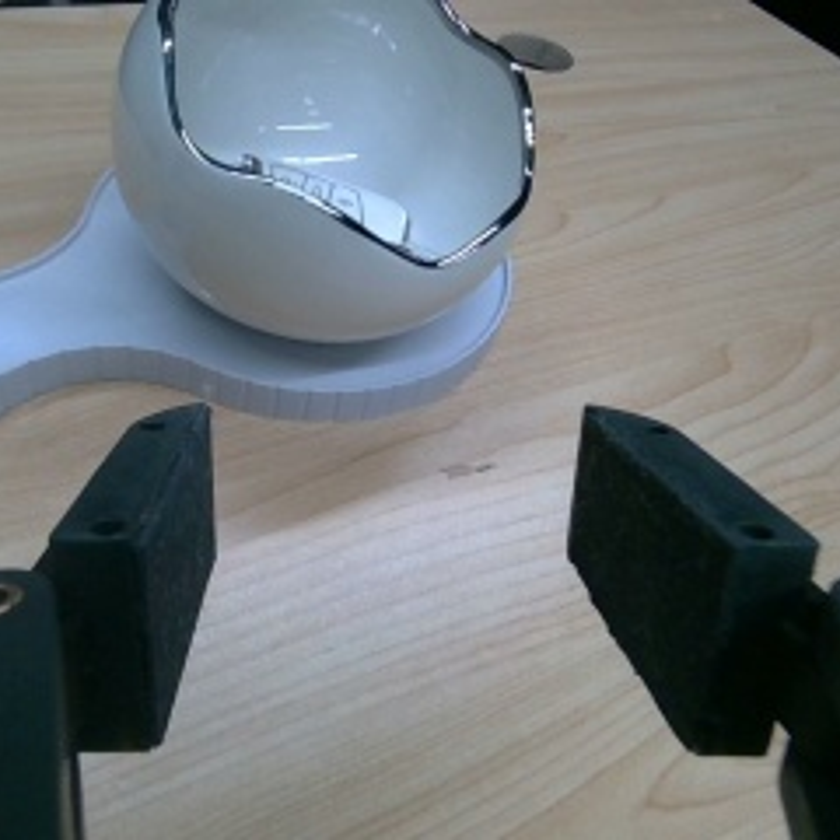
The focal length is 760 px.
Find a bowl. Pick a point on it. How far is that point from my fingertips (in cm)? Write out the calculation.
Where the fingertips would meet: at (387, 471), depth ~ 11.4 cm
Bowl: at (323, 120), depth ~ 28.3 cm
Forward = object depth - fingertip depth = 28.3 - 11.4 = 16.9 cm
Right of the fingertips ~ -0.9 cm
Down from the fingertips ~ -11.9 cm
Straight-line distance = sqrt(forward**2 + right**2 + down**2) = sqrt(16.9**2 + (-0.9)**2 + (-11.9)**2) = 20.7 cm
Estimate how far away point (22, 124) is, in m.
0.344
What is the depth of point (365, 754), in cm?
19.4
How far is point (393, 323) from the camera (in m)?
0.227
